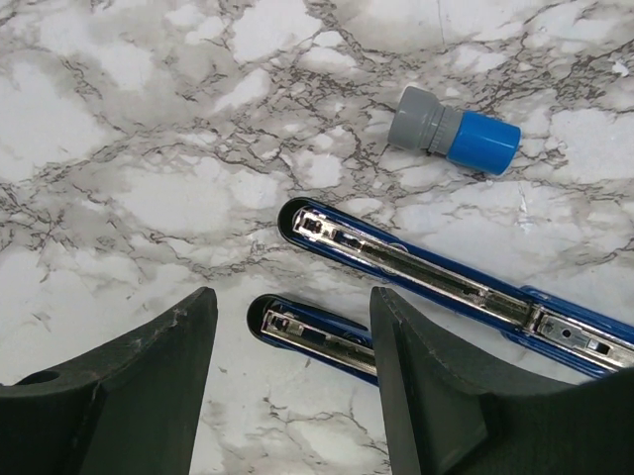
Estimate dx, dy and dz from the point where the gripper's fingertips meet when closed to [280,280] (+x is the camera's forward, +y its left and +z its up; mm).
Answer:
(116, 15, -6)

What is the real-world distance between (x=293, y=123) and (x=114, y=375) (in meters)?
0.21

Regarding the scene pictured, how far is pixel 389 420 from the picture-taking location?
11.6 cm

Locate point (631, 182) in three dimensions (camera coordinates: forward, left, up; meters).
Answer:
(0.231, -0.170, 0.030)

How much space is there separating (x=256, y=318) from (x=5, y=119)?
0.781 ft

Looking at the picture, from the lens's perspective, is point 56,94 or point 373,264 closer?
point 373,264

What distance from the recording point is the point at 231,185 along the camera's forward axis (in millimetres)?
272

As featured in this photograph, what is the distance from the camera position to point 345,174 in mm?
259

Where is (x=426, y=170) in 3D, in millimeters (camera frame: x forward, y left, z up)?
(250, -64, 39)

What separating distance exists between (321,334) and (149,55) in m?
0.21

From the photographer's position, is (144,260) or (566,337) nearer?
(566,337)

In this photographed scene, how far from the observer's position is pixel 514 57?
9.58 inches

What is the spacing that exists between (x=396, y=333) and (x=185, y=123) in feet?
0.74

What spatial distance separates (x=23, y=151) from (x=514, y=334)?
338 mm

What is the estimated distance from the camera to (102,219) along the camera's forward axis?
288mm

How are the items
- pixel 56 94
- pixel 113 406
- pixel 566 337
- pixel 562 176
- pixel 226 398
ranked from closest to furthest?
pixel 113 406
pixel 566 337
pixel 562 176
pixel 226 398
pixel 56 94

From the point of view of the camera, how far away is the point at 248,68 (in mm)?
272

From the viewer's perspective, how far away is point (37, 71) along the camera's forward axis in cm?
30.0

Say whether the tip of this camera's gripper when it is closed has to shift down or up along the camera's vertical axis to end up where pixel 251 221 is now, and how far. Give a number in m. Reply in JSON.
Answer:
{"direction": "up", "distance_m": 0.031}

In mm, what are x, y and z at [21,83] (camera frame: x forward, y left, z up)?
(302, 210, 110)

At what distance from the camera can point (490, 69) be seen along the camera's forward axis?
0.25 m

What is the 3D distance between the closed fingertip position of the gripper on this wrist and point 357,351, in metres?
0.09

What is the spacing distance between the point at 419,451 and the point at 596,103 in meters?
0.23

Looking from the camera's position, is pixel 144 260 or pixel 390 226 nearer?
pixel 390 226

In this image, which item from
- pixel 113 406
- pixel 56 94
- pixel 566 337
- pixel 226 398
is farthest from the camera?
pixel 56 94

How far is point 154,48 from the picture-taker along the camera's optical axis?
0.28m

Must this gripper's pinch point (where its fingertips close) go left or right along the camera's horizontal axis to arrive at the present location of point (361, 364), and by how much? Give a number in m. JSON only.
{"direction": "right", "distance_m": 0.031}
